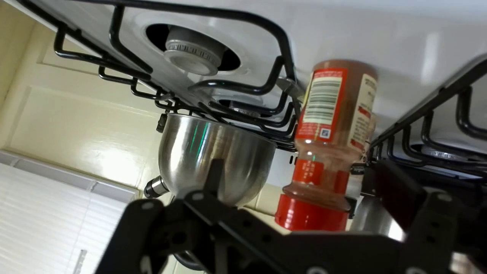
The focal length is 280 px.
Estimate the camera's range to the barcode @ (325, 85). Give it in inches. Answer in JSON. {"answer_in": 7.1}
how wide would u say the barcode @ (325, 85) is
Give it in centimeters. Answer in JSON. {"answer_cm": 2.0}
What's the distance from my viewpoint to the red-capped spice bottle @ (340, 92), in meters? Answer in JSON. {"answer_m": 0.175}
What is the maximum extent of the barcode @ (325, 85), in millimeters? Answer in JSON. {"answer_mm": 31}
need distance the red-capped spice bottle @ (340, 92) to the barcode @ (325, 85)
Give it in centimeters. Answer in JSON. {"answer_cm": 1.1}
